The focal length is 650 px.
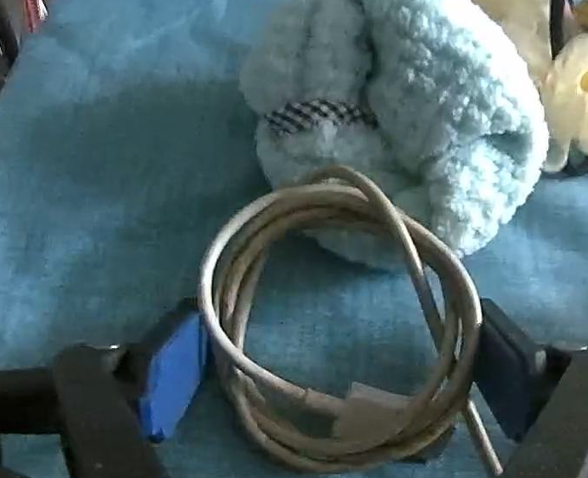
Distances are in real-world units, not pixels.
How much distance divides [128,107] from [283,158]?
7.5 centimetres

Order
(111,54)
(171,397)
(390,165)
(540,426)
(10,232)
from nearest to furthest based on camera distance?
(540,426), (171,397), (390,165), (10,232), (111,54)

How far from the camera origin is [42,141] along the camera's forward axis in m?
0.201

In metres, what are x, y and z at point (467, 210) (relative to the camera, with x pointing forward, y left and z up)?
(0.152, -0.042, 0.006)

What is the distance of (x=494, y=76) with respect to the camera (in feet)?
0.477

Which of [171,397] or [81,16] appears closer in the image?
[171,397]

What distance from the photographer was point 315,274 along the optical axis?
0.174 meters

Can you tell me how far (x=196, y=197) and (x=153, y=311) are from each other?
0.040 metres

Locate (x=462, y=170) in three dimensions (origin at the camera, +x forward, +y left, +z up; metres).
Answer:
(0.150, -0.040, 0.016)

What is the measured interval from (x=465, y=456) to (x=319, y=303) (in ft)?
0.182

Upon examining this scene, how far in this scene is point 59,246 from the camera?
17.6 centimetres

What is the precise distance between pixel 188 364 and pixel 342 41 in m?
0.087

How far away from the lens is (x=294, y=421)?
14.1 cm

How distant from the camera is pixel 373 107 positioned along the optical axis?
0.157 m

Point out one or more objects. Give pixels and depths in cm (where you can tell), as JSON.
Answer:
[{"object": "blue towel", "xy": [99, 113], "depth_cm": 20.9}, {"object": "coiled cable", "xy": [340, 319]}]

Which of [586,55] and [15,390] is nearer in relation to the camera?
[15,390]

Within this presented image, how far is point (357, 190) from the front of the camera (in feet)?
0.454

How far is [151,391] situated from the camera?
10.1cm
